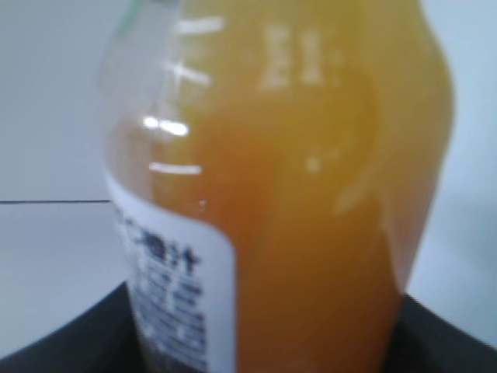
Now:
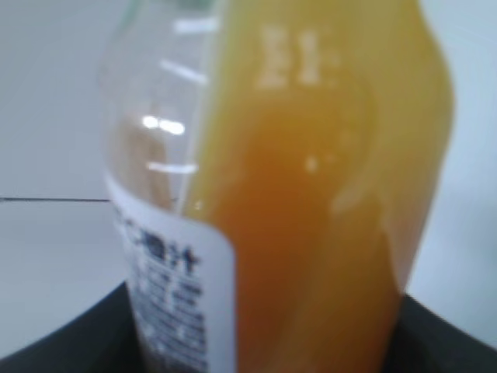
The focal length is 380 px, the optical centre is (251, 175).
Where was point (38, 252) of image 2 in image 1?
[22, 254]
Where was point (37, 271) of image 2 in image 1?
[21, 273]
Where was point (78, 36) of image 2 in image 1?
[57, 34]
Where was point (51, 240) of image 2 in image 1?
[35, 241]
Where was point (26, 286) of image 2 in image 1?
[10, 288]
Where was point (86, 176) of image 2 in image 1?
[69, 176]
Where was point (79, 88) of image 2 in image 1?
[60, 86]
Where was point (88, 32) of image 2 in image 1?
[68, 29]
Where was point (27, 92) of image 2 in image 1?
[6, 92]
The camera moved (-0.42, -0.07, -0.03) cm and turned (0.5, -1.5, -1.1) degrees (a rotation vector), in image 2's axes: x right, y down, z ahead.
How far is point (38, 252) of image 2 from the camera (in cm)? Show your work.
Same point in image 1: (22, 254)
Lens distortion: small
Corrected for the turn = (22, 254) rotated by (-0.5, 1.5, 1.1) degrees = (33, 252)
Disparity in x = 33 − 38 = -5 px, too small to triangulate
Depth ≈ 33.5 cm
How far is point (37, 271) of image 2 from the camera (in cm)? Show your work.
Same point in image 1: (21, 273)
Lens distortion: small
Corrected for the turn = (21, 273) rotated by (-0.5, 1.5, 1.1) degrees = (32, 271)
Disparity in x = 32 − 37 = -5 px, too small to triangulate
Depth ≈ 33.3 cm
